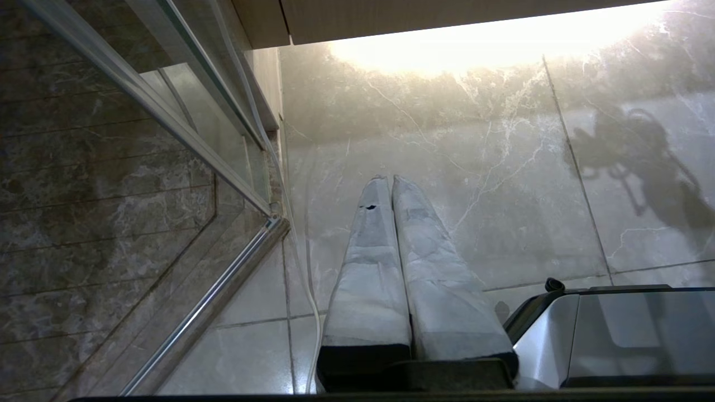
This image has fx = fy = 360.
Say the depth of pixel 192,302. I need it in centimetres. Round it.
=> Approximately 60 centimeters.
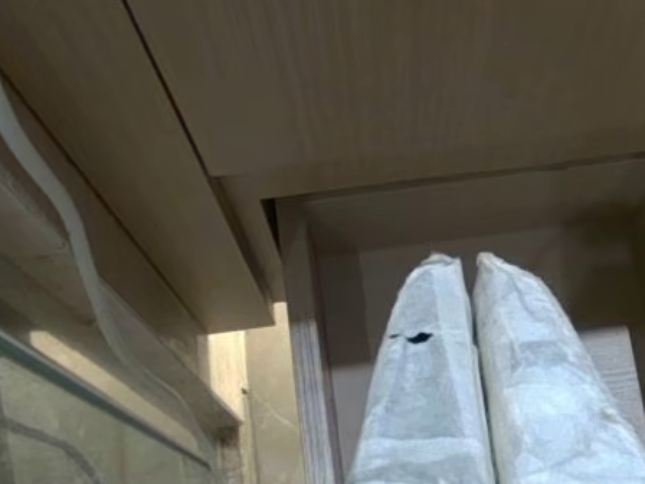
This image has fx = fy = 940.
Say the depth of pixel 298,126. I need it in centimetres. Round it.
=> Approximately 46 centimeters.
